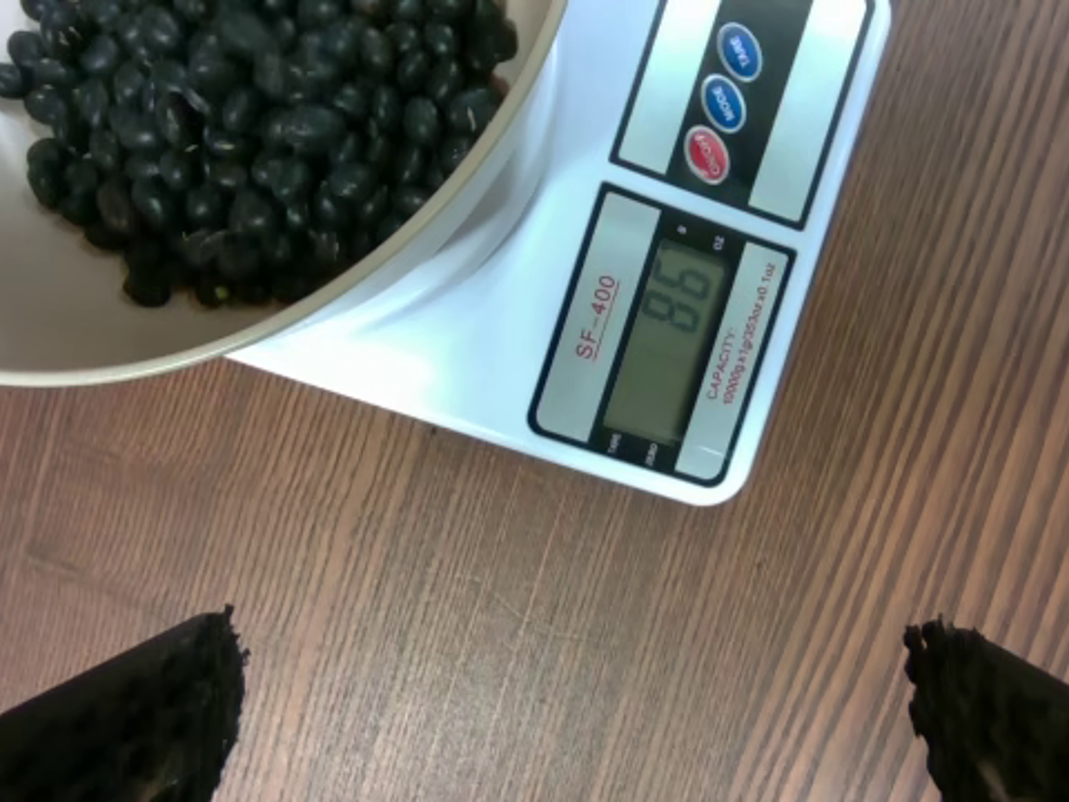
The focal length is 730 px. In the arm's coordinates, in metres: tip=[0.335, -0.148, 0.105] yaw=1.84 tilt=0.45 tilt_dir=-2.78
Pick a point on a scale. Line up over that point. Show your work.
Scale: at (660, 335)
Going straight down, the gripper lands at: (610, 516)
Offset right in the image ≈ 0.013 m
Offset up in the image ≈ 0.051 m
Image right, in the arm's axes = (cos(yaw), sin(yaw)) = (cos(1.84), sin(1.84)) = (-0.266, 0.964)
Image up, in the arm's axes = (-sin(yaw), cos(yaw)) = (-0.964, -0.266)
Move = offset right × image right + offset up × image up = 0.013 × (-0.266, 0.964) + 0.051 × (-0.964, -0.266) = (-0.053, -0.001) m
New position = tip + move = (0.335, -0.148) + (-0.053, -0.001) = (0.282, -0.149) m
Distance to move = √((-0.053)² + (-0.001)²) = 0.053 m
Lined up before moving (within 0.02 m)? 0.053 ≥ 0.02, so no
